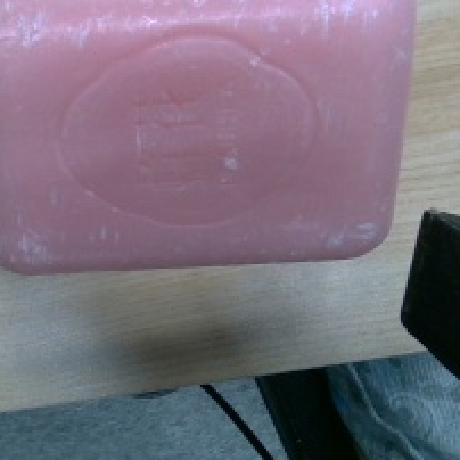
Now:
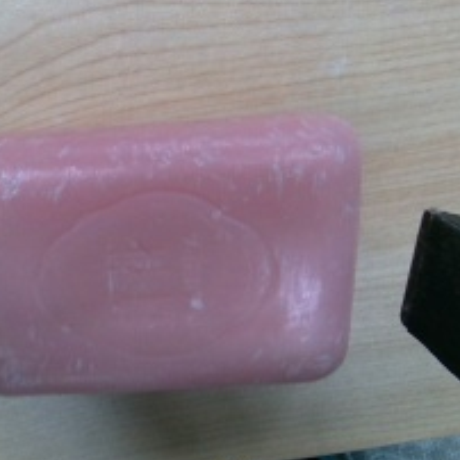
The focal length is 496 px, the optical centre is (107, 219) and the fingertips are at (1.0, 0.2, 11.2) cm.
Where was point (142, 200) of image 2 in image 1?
[174, 45]
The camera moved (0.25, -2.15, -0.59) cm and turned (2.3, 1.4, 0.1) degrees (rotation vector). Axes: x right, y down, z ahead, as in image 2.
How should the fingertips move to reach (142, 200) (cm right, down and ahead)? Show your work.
In image 1: (174, 45)
Lens distortion: small
Without the rotation = (174, 45) rotated by (-2.3, -1.4, -0.1) degrees = (161, 67)
Shift in y = 67 − 200 = -133 px
Pixels from centre = 67 − 219 = -152 px
Depth = (focal length × move down − pixels from centre × move ahead) / shift = (496 × (-2.15) − (-152) × (-0.59)) / (-133) = (-1066.4 − 89.68) / (-133) = -1156.08 / (-133) = 8.7 cm
Right of the camera = (x − centre x) × depth / focal length = (142 − 107) × 8.7 / 496 = 0.6 cm
Down from the camera = (y − centre y) × depth / focal length = (200 − 219) × 8.7 / 496 = -0.3 cm
Offset = (right, down, depth) − fingertips = (0.6, -0.3, 8.7) − (1.0, 0.2, 11.2) = (-0.4, -0.5, -2.5) cm
Between the fingers? maybe
